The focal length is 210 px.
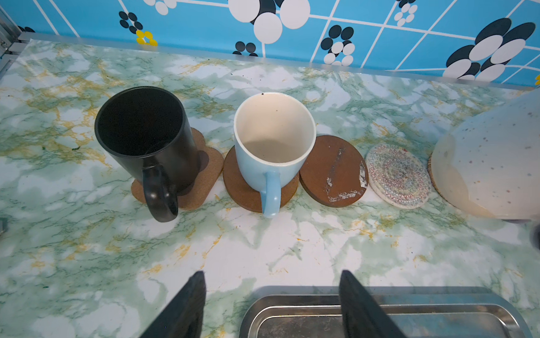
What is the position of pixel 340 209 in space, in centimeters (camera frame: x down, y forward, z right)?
(5.3, 30.3, 10.1)

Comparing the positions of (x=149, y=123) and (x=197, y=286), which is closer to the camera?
(x=197, y=286)

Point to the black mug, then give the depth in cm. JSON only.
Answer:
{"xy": [147, 133], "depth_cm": 25.8}

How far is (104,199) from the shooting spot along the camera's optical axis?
0.269 meters

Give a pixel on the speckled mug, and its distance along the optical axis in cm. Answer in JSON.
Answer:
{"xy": [493, 156], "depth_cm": 15.5}

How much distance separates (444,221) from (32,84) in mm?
660

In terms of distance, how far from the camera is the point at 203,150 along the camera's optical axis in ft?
1.013

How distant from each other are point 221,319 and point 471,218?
0.382m

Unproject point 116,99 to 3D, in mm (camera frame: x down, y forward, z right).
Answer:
(-66, 211, -156)

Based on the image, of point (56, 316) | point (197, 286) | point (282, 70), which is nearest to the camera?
point (197, 286)

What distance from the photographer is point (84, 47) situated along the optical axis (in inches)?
14.46

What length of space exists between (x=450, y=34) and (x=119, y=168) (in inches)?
25.28

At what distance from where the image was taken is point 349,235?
29.0 cm

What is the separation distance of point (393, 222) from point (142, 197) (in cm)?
34.5

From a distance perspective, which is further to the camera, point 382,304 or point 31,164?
point 31,164

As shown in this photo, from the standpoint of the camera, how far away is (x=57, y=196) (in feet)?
0.864

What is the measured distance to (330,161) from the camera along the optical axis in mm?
320

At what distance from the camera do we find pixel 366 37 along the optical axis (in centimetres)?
41.8

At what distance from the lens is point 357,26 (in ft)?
1.315
